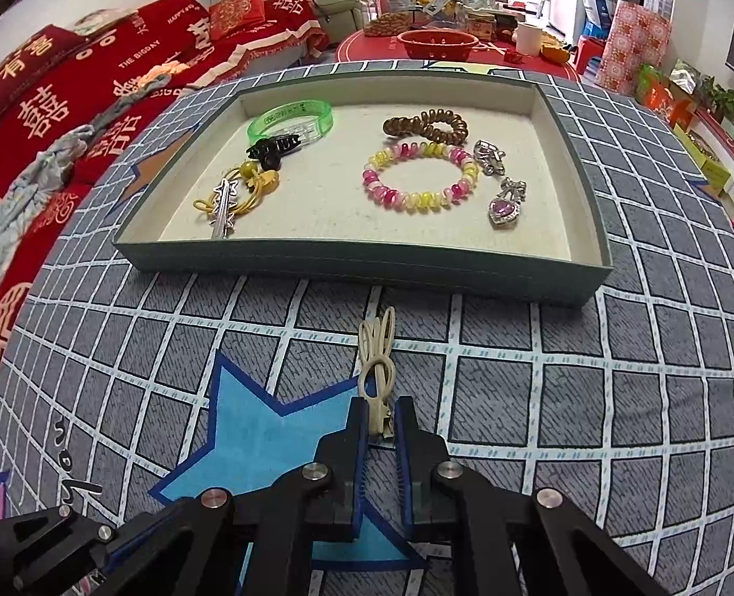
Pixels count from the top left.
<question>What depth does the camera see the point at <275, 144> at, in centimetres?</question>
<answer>22.3 cm</answer>
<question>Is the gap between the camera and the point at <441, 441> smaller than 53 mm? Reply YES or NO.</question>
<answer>NO</answer>
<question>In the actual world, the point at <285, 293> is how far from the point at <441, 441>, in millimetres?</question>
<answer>112 mm</answer>
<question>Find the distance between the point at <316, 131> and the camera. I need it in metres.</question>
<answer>0.238 m</answer>
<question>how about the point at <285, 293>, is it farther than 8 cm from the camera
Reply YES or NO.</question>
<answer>YES</answer>
